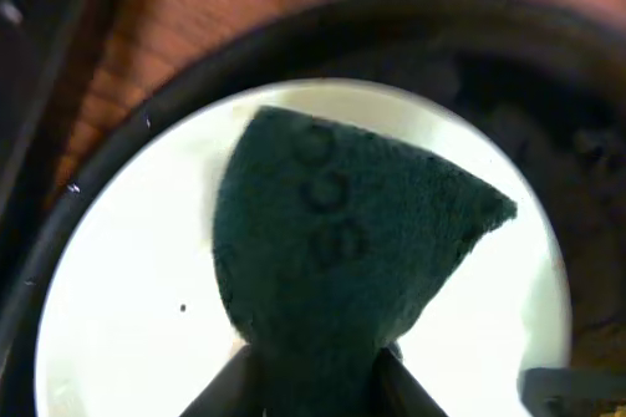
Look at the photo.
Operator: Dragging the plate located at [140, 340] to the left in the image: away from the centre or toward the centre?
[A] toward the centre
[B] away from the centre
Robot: [B]
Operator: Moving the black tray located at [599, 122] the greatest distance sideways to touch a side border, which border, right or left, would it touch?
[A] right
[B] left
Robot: [B]
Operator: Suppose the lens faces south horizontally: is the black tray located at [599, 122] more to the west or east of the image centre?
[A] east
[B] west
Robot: [B]
